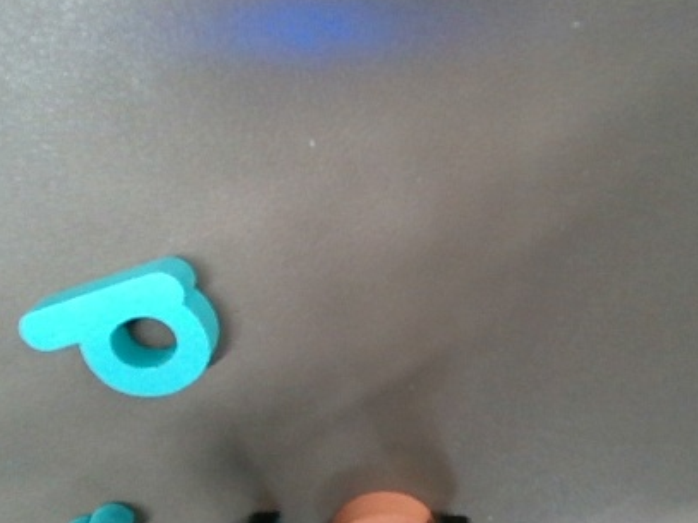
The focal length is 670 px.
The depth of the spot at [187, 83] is 0.118 metres.
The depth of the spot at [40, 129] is 0.121 metres.
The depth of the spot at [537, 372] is 0.139 metres.
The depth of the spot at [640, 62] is 0.116 metres.
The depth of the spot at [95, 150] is 0.122 metres.
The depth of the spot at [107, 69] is 0.117 metres.
